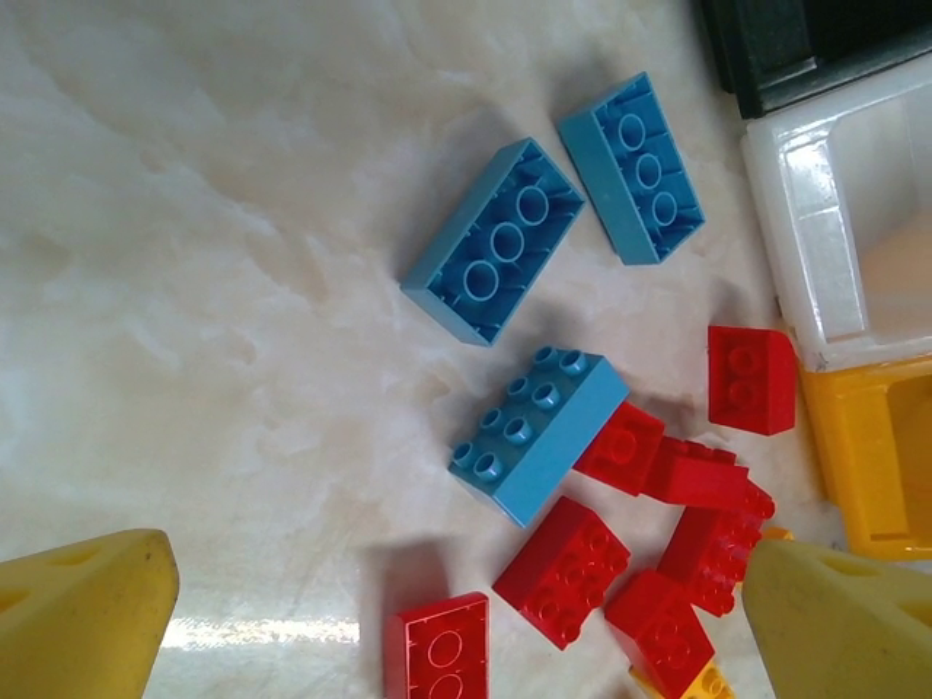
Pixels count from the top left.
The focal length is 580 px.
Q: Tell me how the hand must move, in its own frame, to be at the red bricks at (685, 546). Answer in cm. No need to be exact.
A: 11 centimetres right / 13 centimetres down / 13 centimetres forward
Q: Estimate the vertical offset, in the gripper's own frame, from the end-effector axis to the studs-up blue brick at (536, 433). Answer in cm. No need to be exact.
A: 4 centimetres down
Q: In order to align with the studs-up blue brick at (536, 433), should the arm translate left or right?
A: right
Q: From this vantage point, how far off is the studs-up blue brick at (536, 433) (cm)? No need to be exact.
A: 19 centimetres
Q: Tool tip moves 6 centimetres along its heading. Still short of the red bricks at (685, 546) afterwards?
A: yes
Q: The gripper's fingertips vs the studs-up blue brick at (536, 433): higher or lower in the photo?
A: lower
